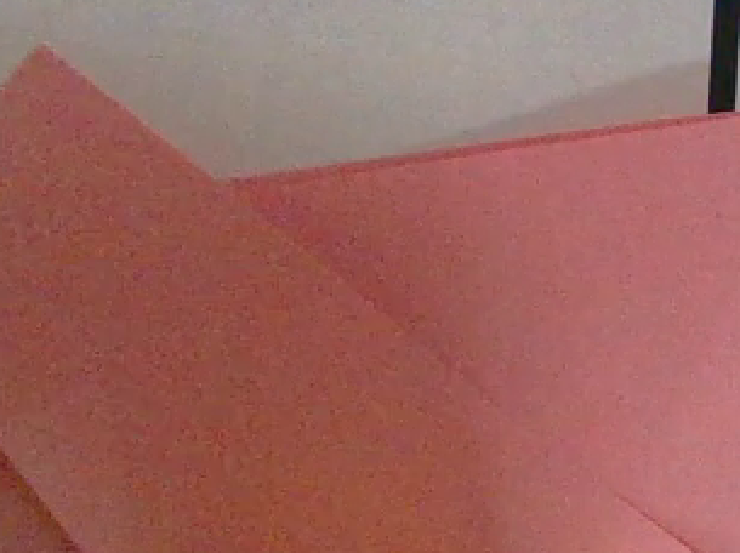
<question>depth from camera for the spot at pixel column 166, row 338
Use a full sentence.</question>
<answer>Seen from the camera, the spot at pixel column 166, row 338 lies at a depth of 73 mm.</answer>
<question>From the camera's point of view, is the spot at pixel column 353, row 527 more than 200 mm away?</question>
<answer>nope</answer>
<question>How far is the spot at pixel column 37, row 32 away from the spot at pixel column 353, row 527? Use a full sentence.</question>
<answer>The vector from the spot at pixel column 37, row 32 to the spot at pixel column 353, row 527 has a length of 45 mm.</answer>
<question>What's the depth to the spot at pixel column 37, row 32? Use a full sentence.</question>
<answer>From the lens, the spot at pixel column 37, row 32 is about 70 mm away.</answer>
<question>Estimate the distance that separates the spot at pixel column 166, row 338 and the spot at pixel column 428, row 382. Use a full sentence.</question>
<answer>The direct distance between the spot at pixel column 166, row 338 and the spot at pixel column 428, row 382 works out to 22 mm.</answer>
<question>Between the spot at pixel column 212, row 129 and the spot at pixel column 357, row 156, what's the distance? Use a full sentence.</question>
<answer>Taking depth into account, the spot at pixel column 212, row 129 and the spot at pixel column 357, row 156 are 12 mm apart.</answer>
